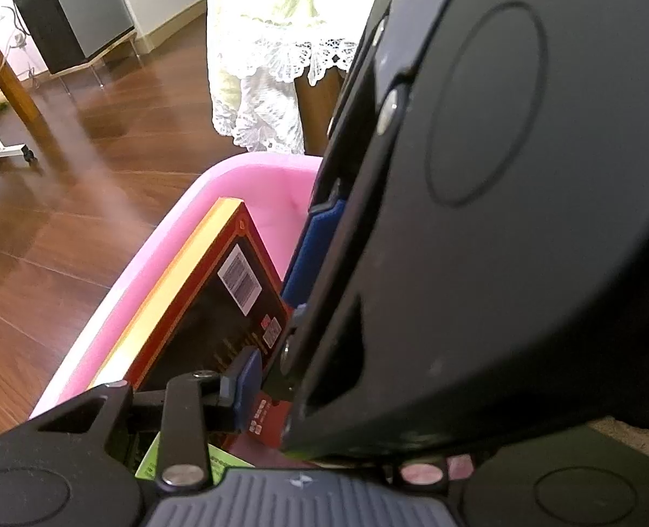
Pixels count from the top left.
camera-to-spot at x=185, y=149 distance (millimetres)	850
the spot at x=129, y=136 z distance from camera (millimetres)	964
nearer the camera, the spot at x=205, y=197 or the spot at x=143, y=158	spot at x=205, y=197
the spot at x=281, y=87 camera range (millimetres)	378
